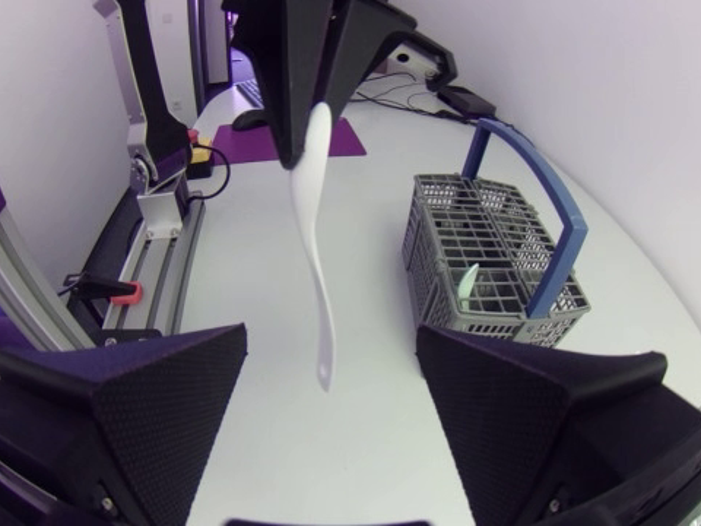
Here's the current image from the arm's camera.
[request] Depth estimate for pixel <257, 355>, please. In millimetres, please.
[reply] 337 millimetres
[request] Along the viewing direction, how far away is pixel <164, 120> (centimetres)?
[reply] 34.9 centimetres
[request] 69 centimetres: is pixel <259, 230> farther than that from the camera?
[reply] no
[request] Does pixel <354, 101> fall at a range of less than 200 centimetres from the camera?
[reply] yes
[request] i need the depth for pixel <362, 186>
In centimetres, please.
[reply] 59.5 centimetres
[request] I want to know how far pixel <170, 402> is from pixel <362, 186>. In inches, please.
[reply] 22.3 inches
